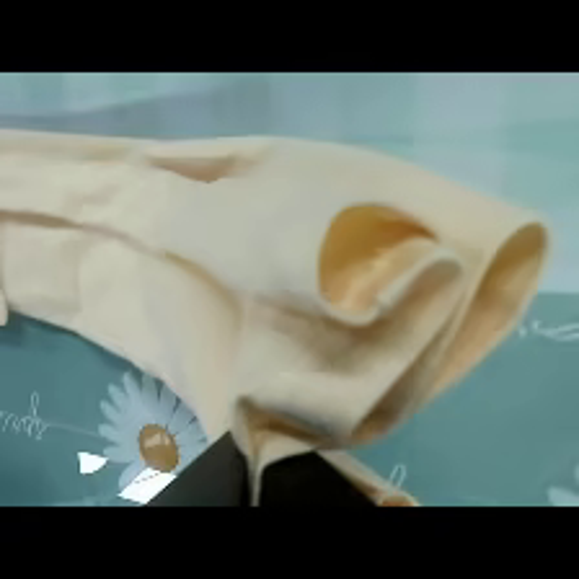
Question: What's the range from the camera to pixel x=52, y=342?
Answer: Roughly 47.4 cm from the viewpoint.

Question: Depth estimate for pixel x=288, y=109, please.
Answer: Looks like 31.2 cm.

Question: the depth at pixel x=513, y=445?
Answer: I'd say 30.3 cm.

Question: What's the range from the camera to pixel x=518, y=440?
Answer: 30.1 cm, roughly.

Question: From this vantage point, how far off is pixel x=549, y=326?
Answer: Pixel x=549, y=326 sits about 28.0 cm away.

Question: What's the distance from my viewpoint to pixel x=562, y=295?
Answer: Pixel x=562, y=295 sits about 27.3 cm away.

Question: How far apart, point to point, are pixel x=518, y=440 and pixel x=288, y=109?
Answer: Just about 20.8 cm.

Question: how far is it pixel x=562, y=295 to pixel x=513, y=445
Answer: My estimate is 8.2 cm.

